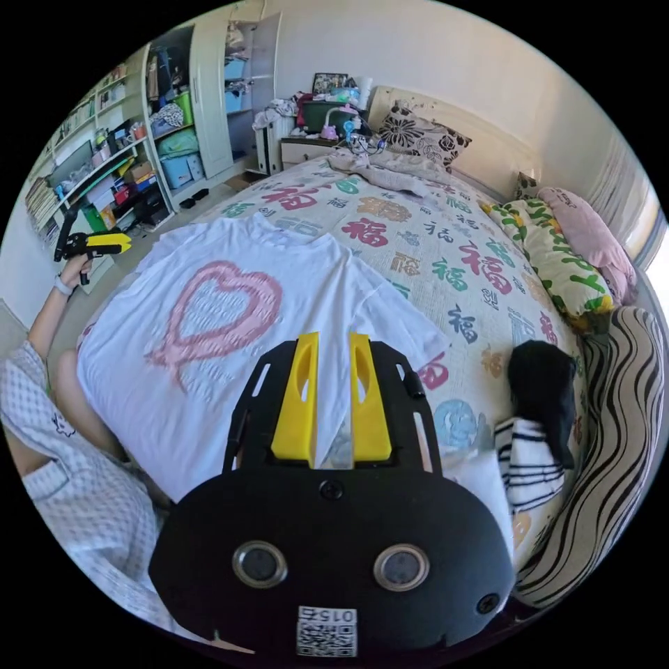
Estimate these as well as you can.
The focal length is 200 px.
Looking at the surface at (330,387) and the surface at (322,274), what sits nearer the lens is the surface at (330,387).
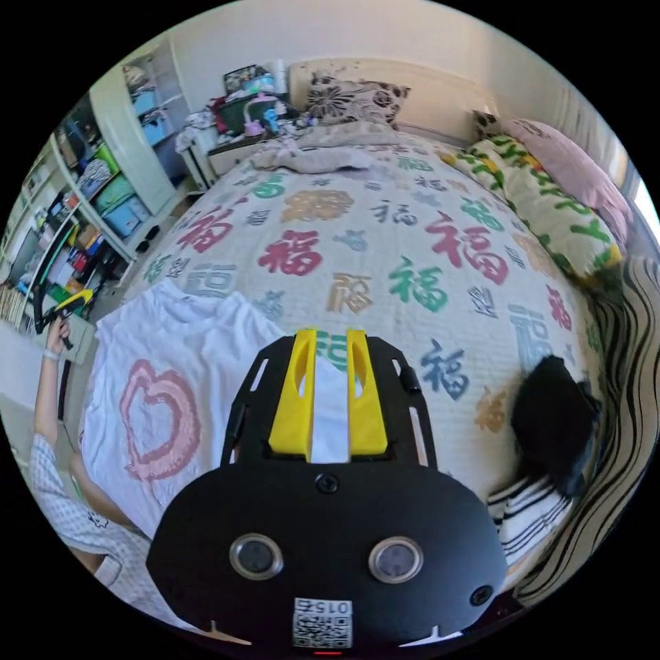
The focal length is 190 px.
Looking at the surface at (456,405) and the surface at (320,289), what sits nearer the lens is the surface at (456,405).
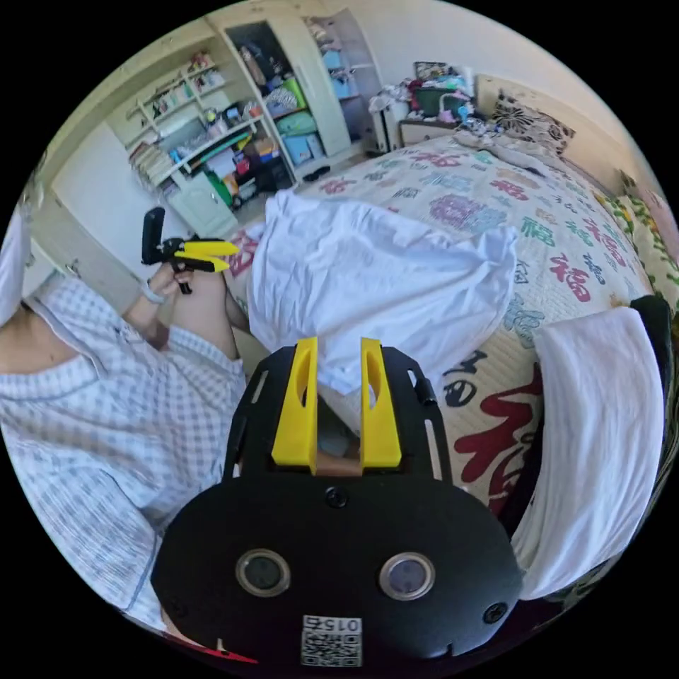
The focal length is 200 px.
Looking at the surface at (286,237) and the surface at (251,454), what sits nearer the lens is the surface at (251,454).
